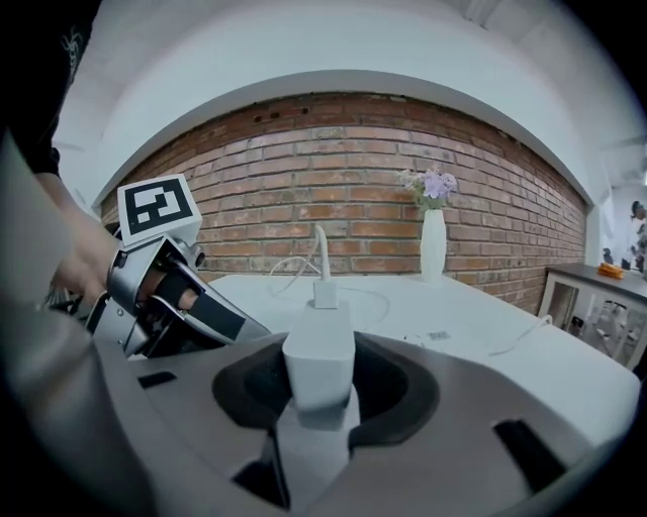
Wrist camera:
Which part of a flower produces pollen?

The anther, part of the stamen

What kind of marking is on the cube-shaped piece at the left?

It has a black and white square marker pattern, like a simple blocky code.

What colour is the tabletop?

The tabletop is white.

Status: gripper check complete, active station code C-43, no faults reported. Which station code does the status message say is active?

The active station code is C-43.

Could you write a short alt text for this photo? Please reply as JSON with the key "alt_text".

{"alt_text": "Fisheye view from a gripper holding a white device with a cable over a white table, with a vase of flowers in front of a brick wall."}

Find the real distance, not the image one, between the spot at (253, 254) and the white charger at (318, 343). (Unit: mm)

My estimate is 543 millimetres.

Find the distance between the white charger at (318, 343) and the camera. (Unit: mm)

Its depth is about 76 millimetres.

